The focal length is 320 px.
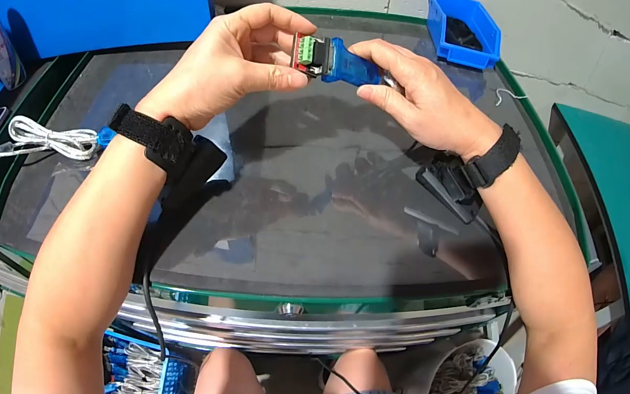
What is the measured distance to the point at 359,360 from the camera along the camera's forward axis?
55.3cm

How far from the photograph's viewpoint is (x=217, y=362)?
1.730 feet

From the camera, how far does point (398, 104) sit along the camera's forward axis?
0.843ft

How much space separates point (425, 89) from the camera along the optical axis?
0.236 meters

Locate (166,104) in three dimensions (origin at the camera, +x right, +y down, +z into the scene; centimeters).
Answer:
(-10.0, -6.2, 19.7)

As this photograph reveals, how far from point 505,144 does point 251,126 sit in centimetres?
25.8

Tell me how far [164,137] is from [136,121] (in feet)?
0.079

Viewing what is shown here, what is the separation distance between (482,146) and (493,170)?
0.021 metres

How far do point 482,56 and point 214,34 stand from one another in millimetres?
405

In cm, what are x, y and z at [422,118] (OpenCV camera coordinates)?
(8.8, -6.0, 24.5)

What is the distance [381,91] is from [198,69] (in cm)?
15.2

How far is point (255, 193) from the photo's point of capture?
291 mm

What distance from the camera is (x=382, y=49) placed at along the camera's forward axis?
0.239 m

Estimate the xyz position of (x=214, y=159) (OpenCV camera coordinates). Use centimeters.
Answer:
(-8.7, -3.2, 26.9)

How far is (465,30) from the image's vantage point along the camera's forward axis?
1.505ft

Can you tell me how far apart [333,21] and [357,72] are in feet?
0.968

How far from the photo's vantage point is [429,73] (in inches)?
9.26

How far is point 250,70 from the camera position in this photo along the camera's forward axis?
0.211 m
